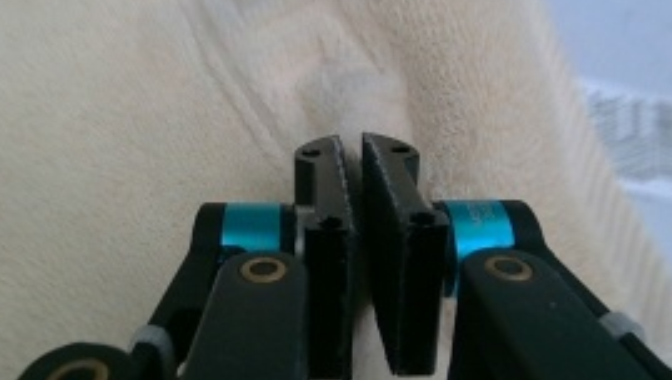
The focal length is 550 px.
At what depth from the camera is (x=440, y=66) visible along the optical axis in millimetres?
121

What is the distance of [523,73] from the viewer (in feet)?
0.409

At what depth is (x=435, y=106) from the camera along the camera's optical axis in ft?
0.392

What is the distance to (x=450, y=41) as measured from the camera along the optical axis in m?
0.123

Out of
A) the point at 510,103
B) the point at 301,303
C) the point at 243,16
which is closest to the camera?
the point at 301,303

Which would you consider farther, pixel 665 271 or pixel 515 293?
pixel 665 271

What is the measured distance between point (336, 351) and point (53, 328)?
6.5cm

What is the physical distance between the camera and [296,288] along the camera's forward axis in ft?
0.219

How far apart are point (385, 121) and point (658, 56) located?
0.079 meters

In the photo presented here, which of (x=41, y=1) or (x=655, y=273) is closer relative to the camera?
(x=655, y=273)

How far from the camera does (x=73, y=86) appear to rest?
0.138 metres

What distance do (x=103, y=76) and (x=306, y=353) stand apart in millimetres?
110

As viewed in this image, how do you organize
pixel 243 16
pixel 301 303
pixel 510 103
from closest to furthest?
pixel 301 303 → pixel 510 103 → pixel 243 16

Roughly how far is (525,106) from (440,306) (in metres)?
0.058

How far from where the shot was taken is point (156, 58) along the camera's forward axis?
143mm

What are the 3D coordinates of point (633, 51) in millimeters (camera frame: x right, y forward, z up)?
(77, 146, 36)

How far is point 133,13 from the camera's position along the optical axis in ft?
0.486

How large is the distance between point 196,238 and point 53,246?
0.061 metres

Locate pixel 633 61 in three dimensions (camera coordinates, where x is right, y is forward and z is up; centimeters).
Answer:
(7.6, 14.4, 3.3)

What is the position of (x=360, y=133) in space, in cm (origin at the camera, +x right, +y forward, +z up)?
(0.5, 10.9, 1.1)

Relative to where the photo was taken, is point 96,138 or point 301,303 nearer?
point 301,303

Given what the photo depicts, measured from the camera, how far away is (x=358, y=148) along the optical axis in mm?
120

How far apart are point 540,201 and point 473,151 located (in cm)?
1.7
